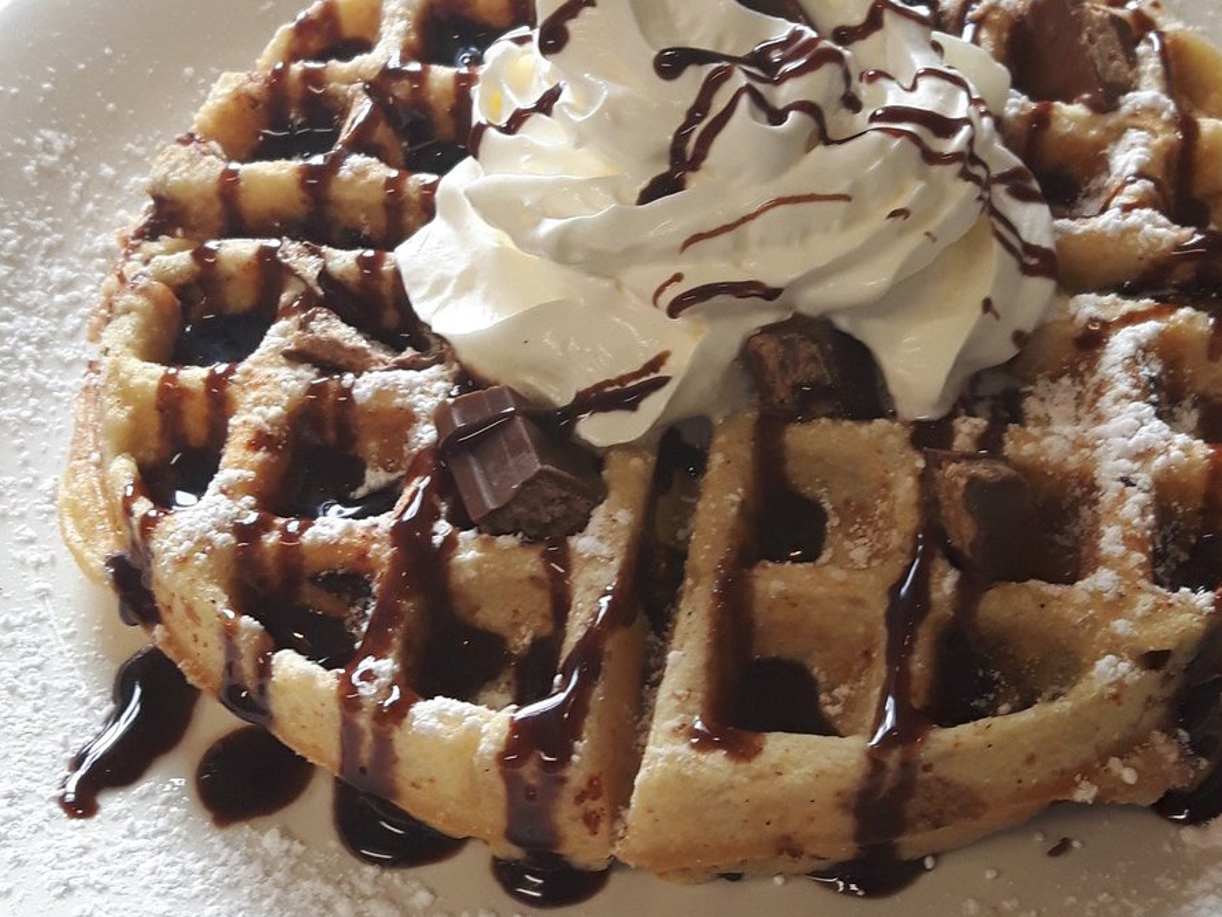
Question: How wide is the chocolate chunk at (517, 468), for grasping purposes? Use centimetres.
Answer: 1.5 centimetres

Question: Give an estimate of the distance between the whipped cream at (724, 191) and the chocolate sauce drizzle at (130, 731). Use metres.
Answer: 0.110 metres

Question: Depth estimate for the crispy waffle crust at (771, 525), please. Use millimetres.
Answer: 339 millimetres

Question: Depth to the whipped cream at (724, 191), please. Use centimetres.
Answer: 32.7 centimetres

